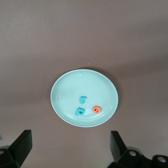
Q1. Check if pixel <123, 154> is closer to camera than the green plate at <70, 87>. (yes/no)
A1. Yes.

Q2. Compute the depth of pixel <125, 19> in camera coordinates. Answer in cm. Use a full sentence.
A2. Measured from the camera, pixel <125, 19> is 31.8 centimeters away.

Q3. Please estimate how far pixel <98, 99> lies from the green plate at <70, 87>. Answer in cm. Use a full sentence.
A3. The 3D distance between pixel <98, 99> and the green plate at <70, 87> comes to 9.4 centimeters.

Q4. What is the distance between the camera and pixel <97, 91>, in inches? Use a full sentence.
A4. The z-distance from the camera to pixel <97, 91> is 15.7 inches.

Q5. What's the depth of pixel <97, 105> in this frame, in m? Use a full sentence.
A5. Pixel <97, 105> has a depth from the camera of 0.419 meters.

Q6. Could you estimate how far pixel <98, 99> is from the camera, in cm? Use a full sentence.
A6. The distance from the camera to pixel <98, 99> is 40.9 centimeters.

